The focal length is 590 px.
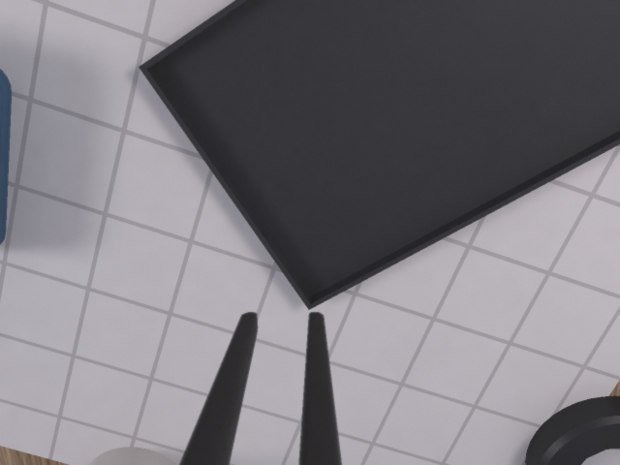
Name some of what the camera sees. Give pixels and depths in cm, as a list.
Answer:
- tray (388,118): 28.6 cm

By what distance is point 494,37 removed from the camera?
0.271 m

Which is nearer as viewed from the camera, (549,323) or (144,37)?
(144,37)

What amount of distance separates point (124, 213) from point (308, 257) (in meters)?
0.100

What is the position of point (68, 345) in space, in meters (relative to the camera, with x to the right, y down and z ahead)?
(-0.141, 0.066, 0.343)

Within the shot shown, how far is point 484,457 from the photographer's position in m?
0.366

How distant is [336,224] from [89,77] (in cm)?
14.2

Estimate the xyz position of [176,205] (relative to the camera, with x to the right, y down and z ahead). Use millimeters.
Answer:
(-70, -14, 309)

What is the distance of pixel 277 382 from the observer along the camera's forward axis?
349 mm

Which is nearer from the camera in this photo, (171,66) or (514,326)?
(171,66)

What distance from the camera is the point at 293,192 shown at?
301 millimetres

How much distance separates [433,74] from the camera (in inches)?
10.92

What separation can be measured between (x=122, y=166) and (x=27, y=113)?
5.2 cm

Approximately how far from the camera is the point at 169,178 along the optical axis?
303mm

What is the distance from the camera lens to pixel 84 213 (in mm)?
311

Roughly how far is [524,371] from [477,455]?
2.61 inches

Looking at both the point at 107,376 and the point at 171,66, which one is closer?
the point at 171,66

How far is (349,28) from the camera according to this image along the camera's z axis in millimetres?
271
